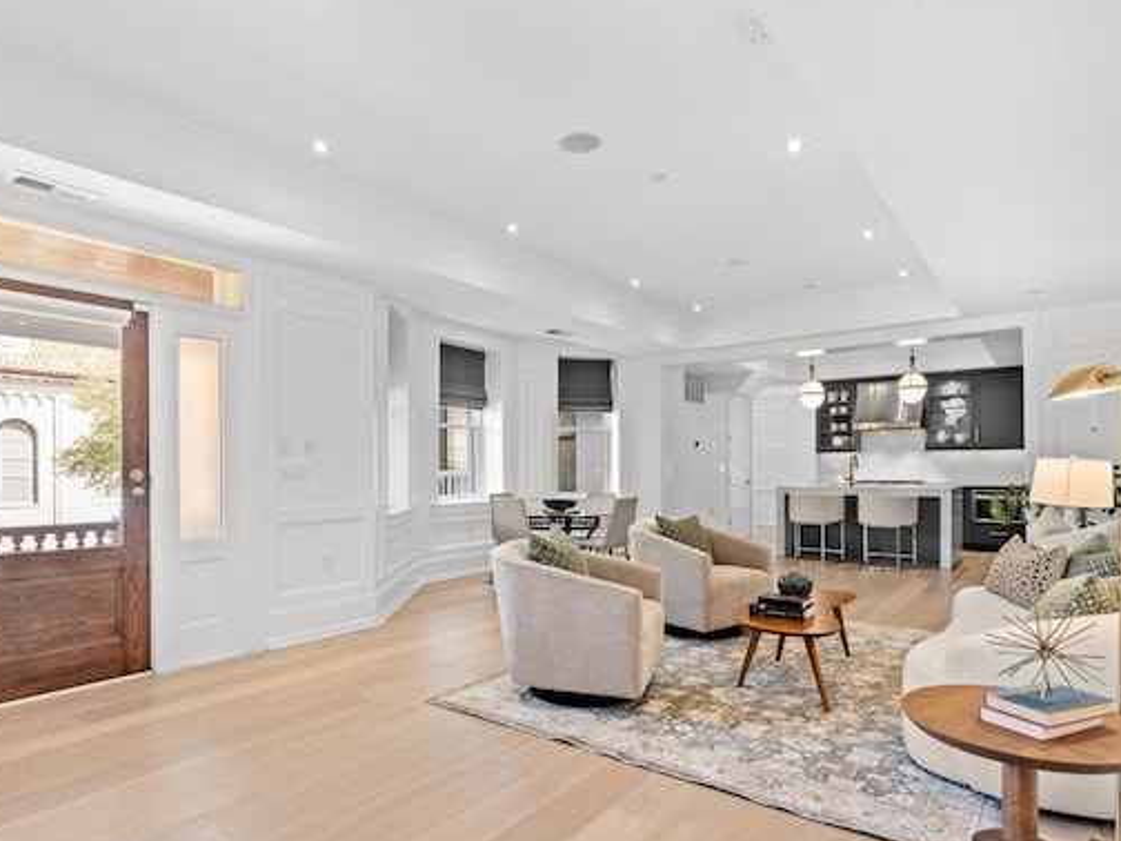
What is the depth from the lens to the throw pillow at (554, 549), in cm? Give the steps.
Edges: (528, 545), (585, 560)
Actual span across the line of sight ≈ 31.8 cm
Apparent span = √((585 - 528)² + (560 - 545)²) = 59 px
Focal length ≈ 720 px
Distance = focal length × actual span / apparent span = 720 × 31.8 / 59 = 388.1 cm
